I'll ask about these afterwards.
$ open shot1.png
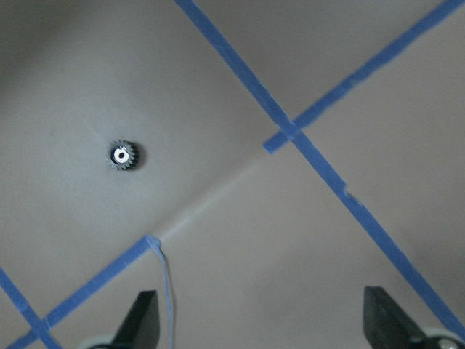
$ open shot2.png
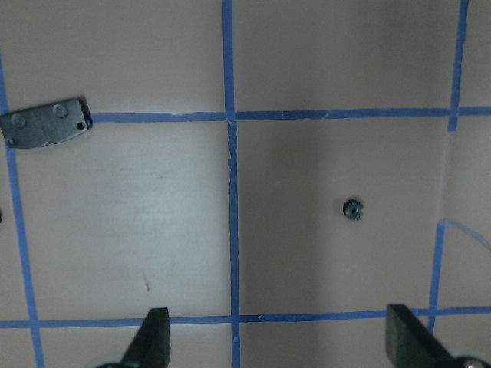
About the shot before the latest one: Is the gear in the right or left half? Left
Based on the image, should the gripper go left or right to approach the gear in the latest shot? Right
